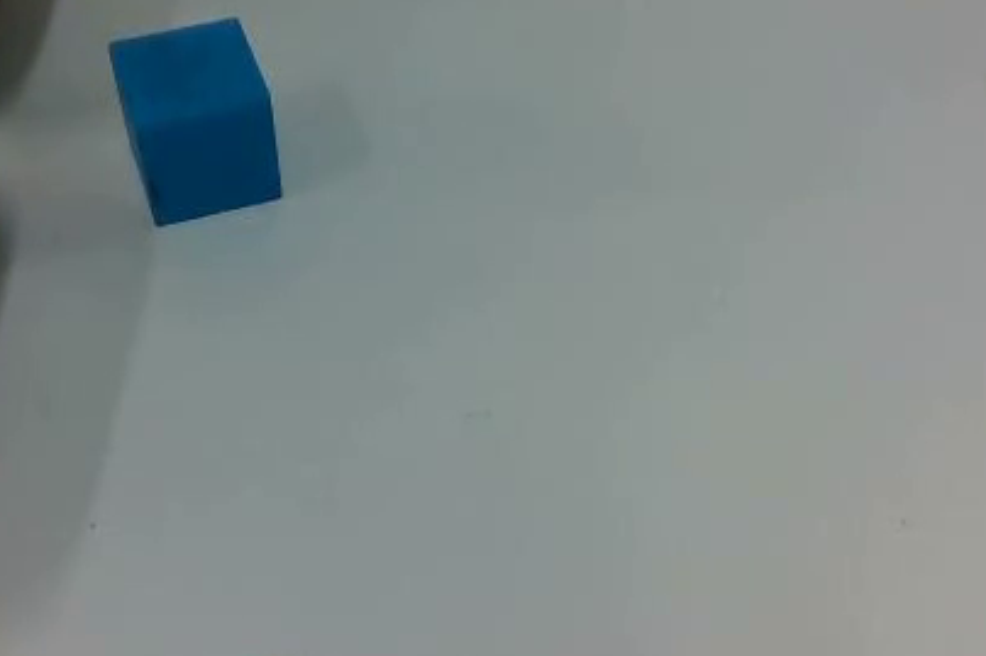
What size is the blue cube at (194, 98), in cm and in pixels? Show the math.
Actual size ≈ 6.6 cm
Edge pixels: (179, 31), (221, 211)
Size in the image = √((221 - 179)² + (211 - 31)²) = 185 px
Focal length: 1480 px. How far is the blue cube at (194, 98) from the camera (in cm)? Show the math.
Distance from the camera = focal length · actual size / size in the image = 1480 · 6.6 / 185 = 52.8 cm
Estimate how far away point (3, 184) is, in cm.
56.4
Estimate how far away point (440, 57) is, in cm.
60.7
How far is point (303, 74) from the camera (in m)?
0.60
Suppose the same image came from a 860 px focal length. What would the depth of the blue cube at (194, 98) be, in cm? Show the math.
Distance from the camera = focal length · actual size / size in the image = 860 · 6.6 / 185 = 30.7 cm
